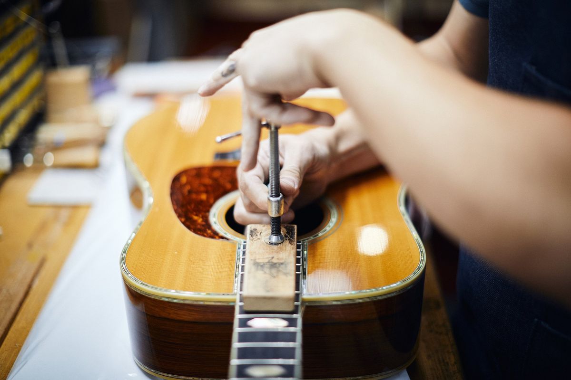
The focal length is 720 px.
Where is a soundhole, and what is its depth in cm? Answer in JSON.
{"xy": [300, 219], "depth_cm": 75.4}
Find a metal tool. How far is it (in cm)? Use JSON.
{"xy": [274, 187], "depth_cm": 62.8}
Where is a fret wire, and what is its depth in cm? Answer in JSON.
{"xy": [263, 361], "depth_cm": 55.3}
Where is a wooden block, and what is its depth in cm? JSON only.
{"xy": [269, 270], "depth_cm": 59.5}
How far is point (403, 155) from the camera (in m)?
0.462
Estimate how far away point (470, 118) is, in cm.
44.6
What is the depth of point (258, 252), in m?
0.616
